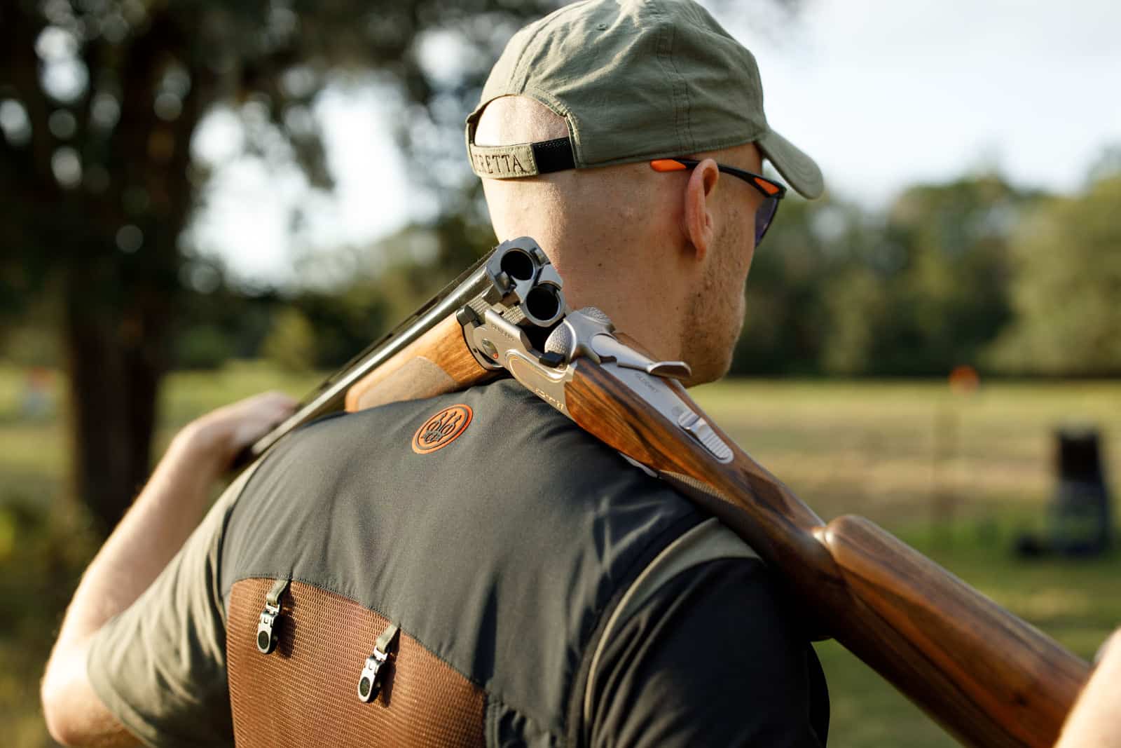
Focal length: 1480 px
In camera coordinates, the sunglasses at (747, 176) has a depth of 1.176 meters.
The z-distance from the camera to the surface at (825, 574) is 0.996 meters.
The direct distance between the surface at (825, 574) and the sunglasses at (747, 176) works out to 0.344 meters.
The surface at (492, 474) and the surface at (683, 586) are 0.170 meters apart.
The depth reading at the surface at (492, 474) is 1.042 meters.
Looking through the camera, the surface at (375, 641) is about 1.044 meters away.
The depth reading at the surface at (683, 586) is 0.950 meters.
